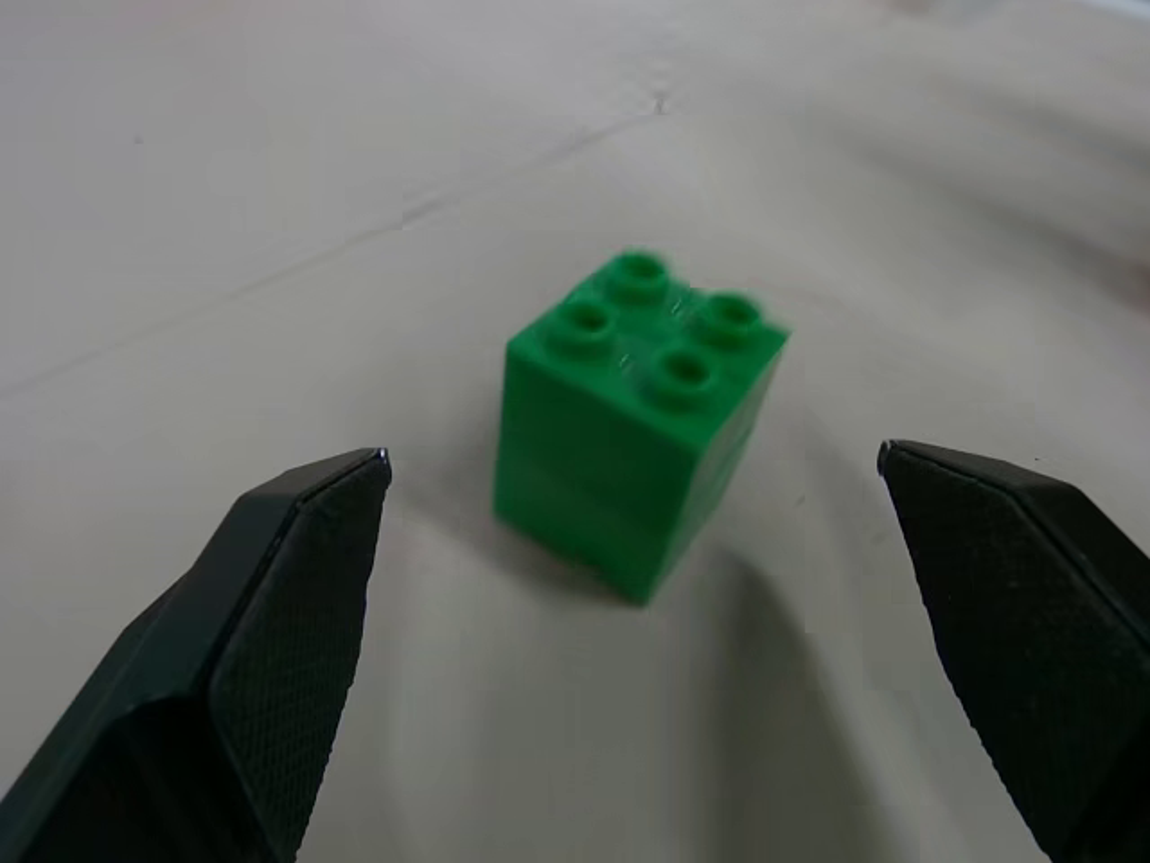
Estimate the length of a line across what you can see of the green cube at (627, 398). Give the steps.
Real span ≈ 5.1 cm
Endpoints: (539, 539), (696, 290)
Span in the image = √((696 - 539)² + (539 - 290)²) = 294 px
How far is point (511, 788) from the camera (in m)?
0.099
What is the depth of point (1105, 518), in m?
0.069
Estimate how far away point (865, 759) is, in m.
0.106
